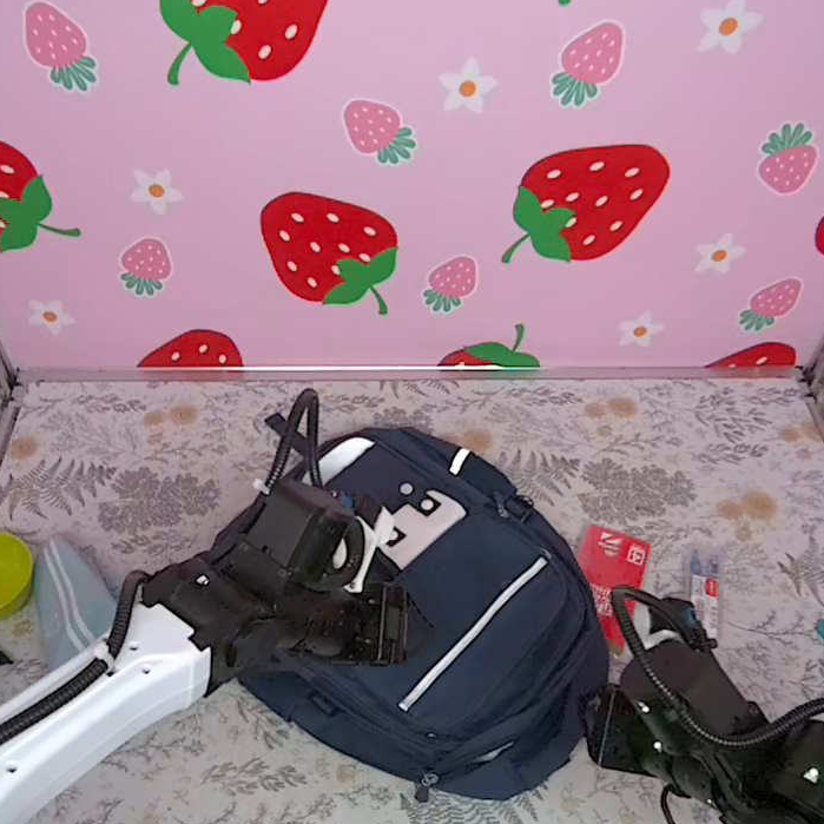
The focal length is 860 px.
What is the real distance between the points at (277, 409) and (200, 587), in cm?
64.1
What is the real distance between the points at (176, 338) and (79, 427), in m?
0.19
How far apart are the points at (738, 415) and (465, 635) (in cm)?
57.2
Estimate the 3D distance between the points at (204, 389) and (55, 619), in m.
0.41
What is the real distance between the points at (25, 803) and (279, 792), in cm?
44.3
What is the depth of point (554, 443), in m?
1.17
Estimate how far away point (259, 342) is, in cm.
124.8
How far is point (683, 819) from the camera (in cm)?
85.0
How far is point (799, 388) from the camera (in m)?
1.24
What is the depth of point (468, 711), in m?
0.85
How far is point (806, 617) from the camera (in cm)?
99.5
